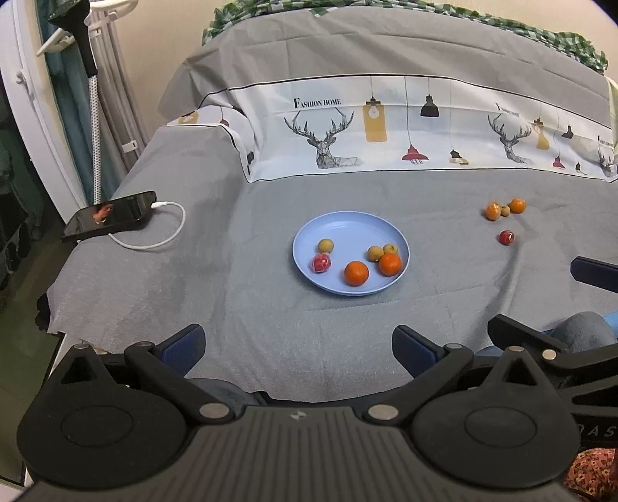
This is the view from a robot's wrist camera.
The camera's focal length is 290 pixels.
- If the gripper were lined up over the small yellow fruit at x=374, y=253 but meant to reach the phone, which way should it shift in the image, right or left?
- Left.
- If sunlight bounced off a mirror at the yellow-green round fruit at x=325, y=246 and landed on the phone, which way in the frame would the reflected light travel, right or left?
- Left.
